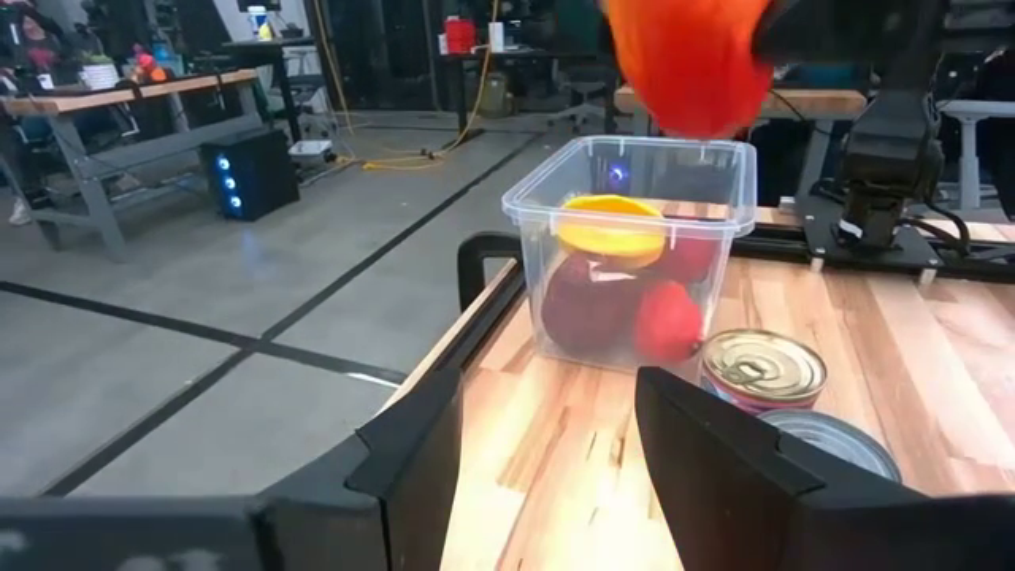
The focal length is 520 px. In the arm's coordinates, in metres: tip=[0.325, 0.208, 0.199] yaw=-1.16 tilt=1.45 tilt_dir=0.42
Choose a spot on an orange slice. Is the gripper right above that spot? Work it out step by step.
Orange slice: pixel (611, 230)
Going straight down, the gripper lands: below the image
Error right in the image ≈ 0.056 m
Error up in the image ≈ 0.259 m
Image right, in the arm's axes = (cos(yaw), sin(yaw)) = (cos(-1.16), sin(-1.16)) = (0.399, -0.917)
Image up, in the arm's axes = (-sin(yaw), cos(yaw)) = (0.917, 0.399)
Move = error right × image right + error up × image up = 0.056 × (0.399, -0.917) + 0.259 × (0.917, 0.399) = (0.260, 0.052) m
Target = tip + move = (0.325, 0.208) + (0.260, 0.052) = (0.585, 0.260) m
Length of the move = √(0.260² + 0.052²) = 0.265 m
Lined up (within 0.02 m)? 0.265 ≥ 0.02, so no
